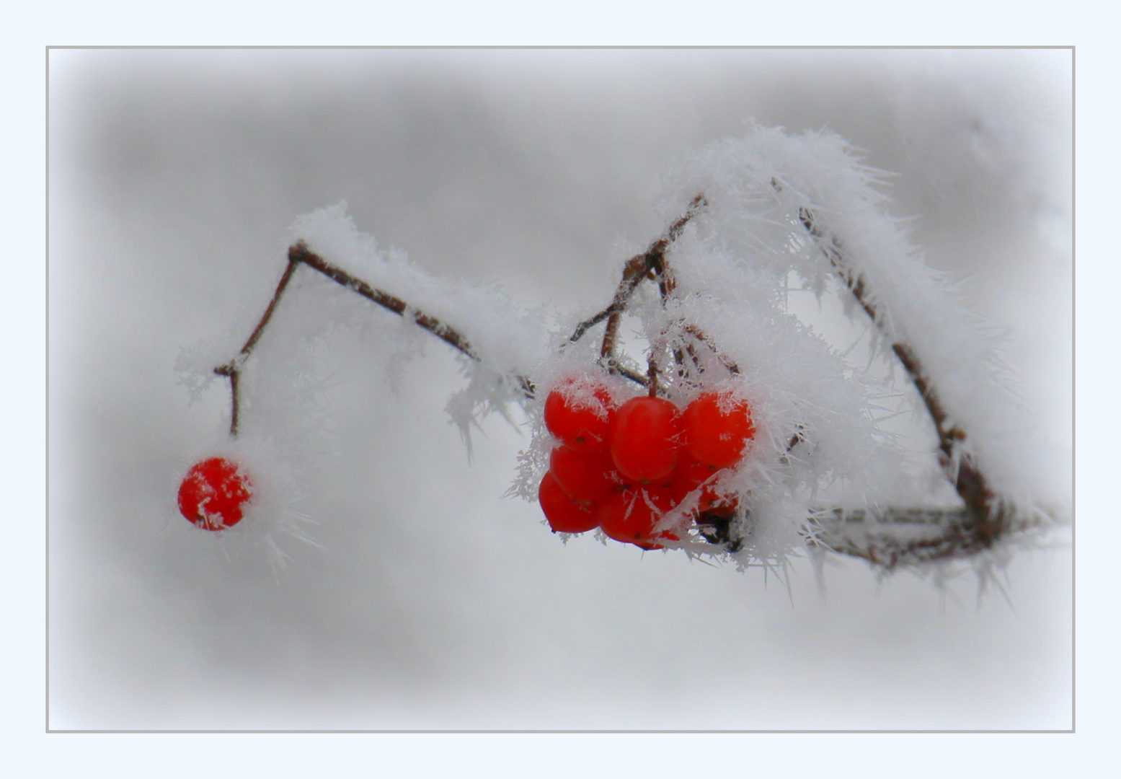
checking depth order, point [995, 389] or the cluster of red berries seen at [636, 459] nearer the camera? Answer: the cluster of red berries seen at [636, 459]
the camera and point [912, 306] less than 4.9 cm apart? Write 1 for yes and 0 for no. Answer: 0
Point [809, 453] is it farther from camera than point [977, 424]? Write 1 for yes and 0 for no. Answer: 0
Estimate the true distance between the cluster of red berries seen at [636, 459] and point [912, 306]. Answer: approx. 5.6 cm
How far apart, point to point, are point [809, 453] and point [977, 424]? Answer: approx. 3.8 cm
